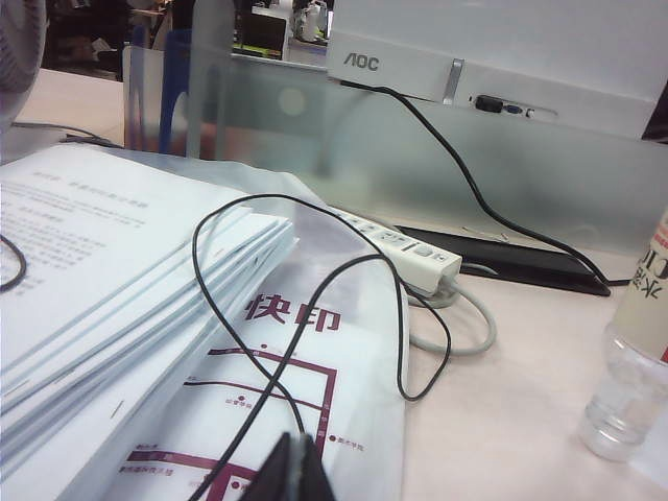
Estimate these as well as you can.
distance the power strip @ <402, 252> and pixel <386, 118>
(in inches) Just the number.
8.9

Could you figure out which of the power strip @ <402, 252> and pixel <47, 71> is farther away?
pixel <47, 71>

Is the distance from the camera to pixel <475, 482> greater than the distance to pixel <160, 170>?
No

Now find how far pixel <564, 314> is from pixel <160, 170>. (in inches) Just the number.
17.1

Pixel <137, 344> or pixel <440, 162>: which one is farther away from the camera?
pixel <440, 162>

